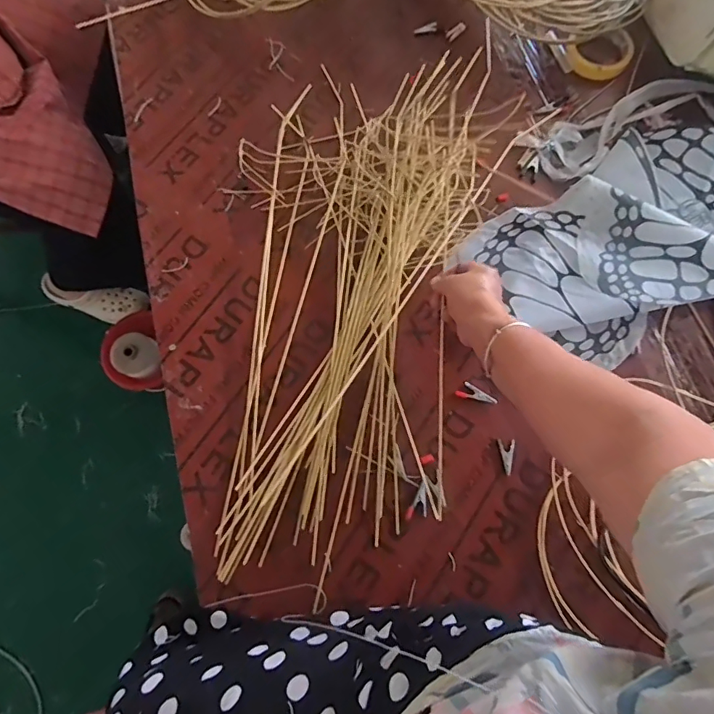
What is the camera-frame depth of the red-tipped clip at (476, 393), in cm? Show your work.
Edges: (454, 392), (497, 401)
Real span across the view ≈ 5.3 cm
Span in the image = √((497 − 454)² + (401 − 392)²) = 44 px
Focal length ≈ 490 px
Depth = focal length × real span ÷ span in the image = 490 × 5.3 ÷ 44 = 59.0 cm
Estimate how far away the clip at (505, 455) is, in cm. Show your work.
Edges: (510, 441), (510, 475)
Real span across the view ≈ 4.0 cm
Span in the image = 475 − 441 = 34 px
Depth = focal length × real span ÷ span in the image = 490 × 4.0 ÷ 34 = 57.6 cm
